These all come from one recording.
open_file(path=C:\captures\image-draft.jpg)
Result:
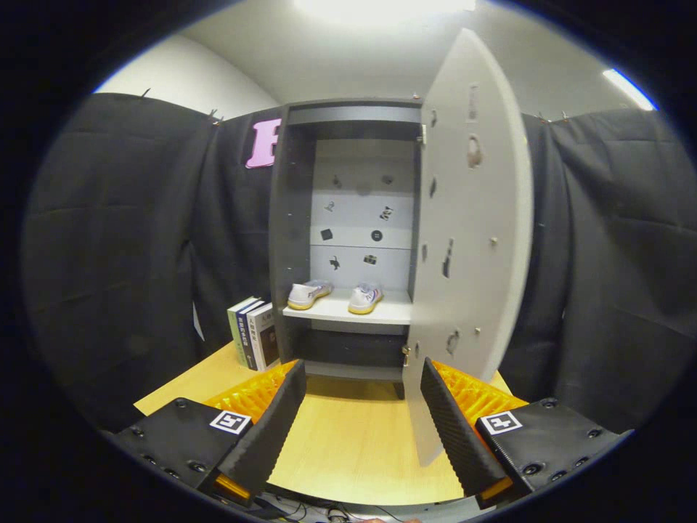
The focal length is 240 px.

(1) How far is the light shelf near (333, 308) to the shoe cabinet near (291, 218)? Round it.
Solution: About 30 cm
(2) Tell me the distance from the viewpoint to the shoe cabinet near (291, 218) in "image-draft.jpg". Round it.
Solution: About 63 cm
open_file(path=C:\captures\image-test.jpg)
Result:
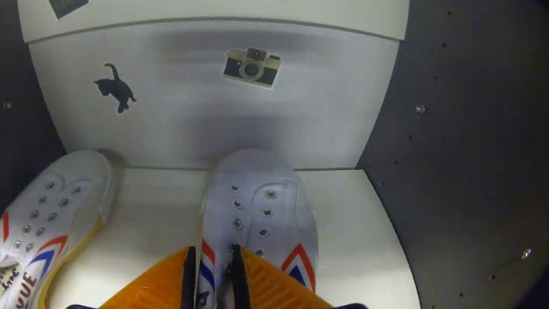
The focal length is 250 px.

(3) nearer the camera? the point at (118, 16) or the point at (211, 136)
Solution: The point at (118, 16)
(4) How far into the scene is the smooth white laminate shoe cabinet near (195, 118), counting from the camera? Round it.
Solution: About 23 cm
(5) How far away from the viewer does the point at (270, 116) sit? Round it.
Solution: About 24 cm
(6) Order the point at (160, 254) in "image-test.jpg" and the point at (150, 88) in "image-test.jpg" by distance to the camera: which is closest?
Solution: The point at (160, 254) in "image-test.jpg"
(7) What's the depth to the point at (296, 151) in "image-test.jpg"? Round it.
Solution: About 27 cm
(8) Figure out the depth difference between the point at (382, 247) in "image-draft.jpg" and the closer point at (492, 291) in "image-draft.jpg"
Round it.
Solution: About 63 cm
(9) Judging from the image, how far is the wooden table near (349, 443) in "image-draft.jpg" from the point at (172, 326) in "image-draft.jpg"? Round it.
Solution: About 101 cm
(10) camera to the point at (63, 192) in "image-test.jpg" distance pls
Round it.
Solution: About 15 cm
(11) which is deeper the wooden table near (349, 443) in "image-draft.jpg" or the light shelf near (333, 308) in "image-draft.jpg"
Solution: The light shelf
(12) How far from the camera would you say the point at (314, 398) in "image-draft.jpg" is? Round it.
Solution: About 59 cm
